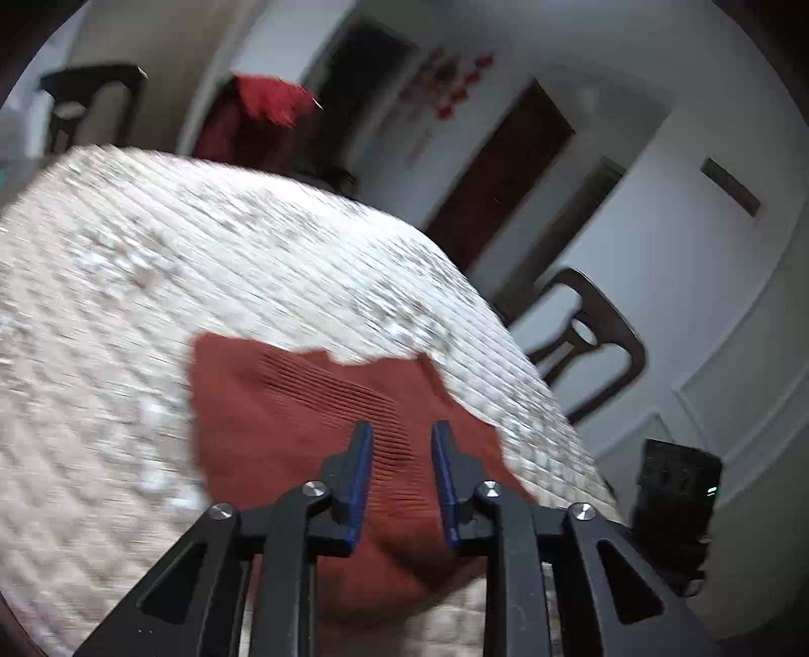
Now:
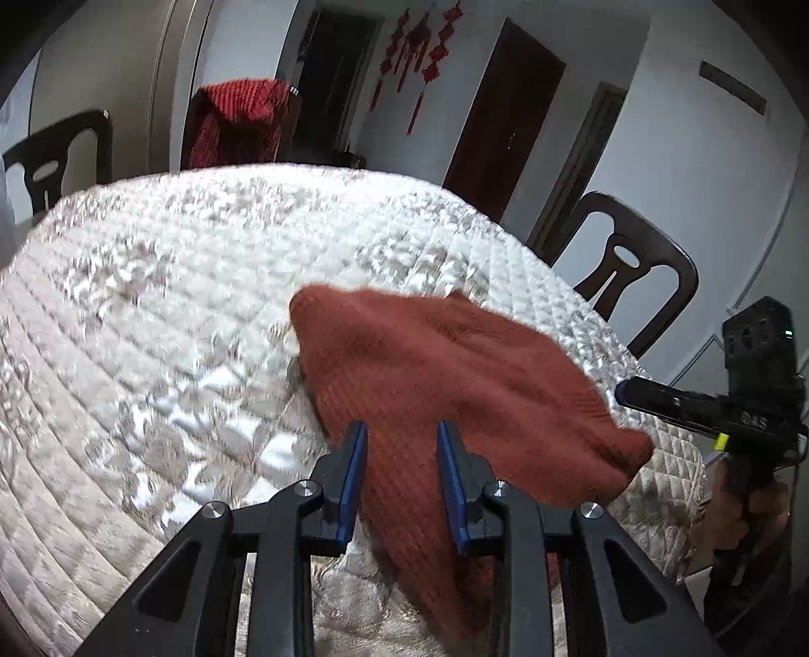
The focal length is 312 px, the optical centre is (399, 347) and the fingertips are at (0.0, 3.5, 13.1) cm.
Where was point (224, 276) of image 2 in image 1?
[232, 289]
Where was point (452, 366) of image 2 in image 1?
[408, 424]
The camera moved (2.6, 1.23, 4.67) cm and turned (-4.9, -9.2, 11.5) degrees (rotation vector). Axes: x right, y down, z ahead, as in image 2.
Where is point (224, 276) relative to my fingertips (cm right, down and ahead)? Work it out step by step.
Same point in image 1: (232, 289)
Lens distortion: large, but it has little effect on this depth
Without the rotation = (232, 289) rotated by (4.9, 9.2, -11.5) degrees = (280, 294)
Parallax in x = 280 - 224 = 56 px
Pixels from centre = 280 - 399 = -119 px
Depth = (focal length · move right - pixels from centre · move ahead) / parallax = (312 · 2.6 - (-119) · 4.67) / 56 = (811.2 - (-555.73)) / 56 = 1366.93 / 56 = 24.4 cm
Right of the camera ≈ -15.7 cm
Down from the camera ≈ -6.5 cm
From the fingertips = (right, down, depth) - fingertips = (-15.7, -6.5, 24.4) - (0.0, 3.5, 13.1) = (-15.7, -10.0, 11.3) cm
Would the fingertips close on that exact spot? no
